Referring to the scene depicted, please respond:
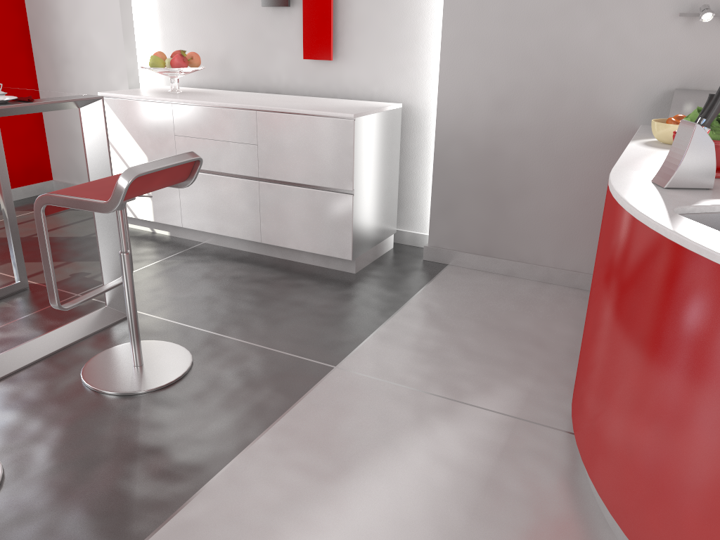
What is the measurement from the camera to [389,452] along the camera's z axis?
2.02 metres

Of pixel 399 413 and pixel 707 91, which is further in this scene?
pixel 707 91

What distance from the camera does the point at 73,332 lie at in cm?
270

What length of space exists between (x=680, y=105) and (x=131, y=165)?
3.11 m

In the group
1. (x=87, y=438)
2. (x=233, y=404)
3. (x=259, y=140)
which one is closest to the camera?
(x=87, y=438)

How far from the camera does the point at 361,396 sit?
2328 mm

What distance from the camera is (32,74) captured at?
4.74 m

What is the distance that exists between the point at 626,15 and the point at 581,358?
178 cm

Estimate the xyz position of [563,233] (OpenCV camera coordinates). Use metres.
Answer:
(1.08, -0.20, 3.32)

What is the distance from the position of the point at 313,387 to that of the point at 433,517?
0.78m

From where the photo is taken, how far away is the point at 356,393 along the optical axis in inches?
92.3

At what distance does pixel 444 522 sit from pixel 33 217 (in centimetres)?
381

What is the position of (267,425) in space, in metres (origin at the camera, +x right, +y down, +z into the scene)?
(-0.32, 0.53, 2.14)

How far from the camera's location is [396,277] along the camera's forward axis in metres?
3.46

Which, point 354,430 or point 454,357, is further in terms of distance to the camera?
point 454,357

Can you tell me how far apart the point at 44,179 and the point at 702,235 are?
16.2ft

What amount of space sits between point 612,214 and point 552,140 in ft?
5.24

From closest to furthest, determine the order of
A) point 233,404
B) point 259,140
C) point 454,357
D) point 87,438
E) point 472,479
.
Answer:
point 472,479
point 87,438
point 233,404
point 454,357
point 259,140

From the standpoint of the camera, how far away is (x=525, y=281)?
3.44 metres

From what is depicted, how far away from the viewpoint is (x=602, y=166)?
123 inches

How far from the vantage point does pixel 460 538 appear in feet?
5.52

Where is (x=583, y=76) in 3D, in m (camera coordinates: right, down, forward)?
(1.09, -0.94, 3.04)

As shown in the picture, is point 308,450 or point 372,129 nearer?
point 308,450
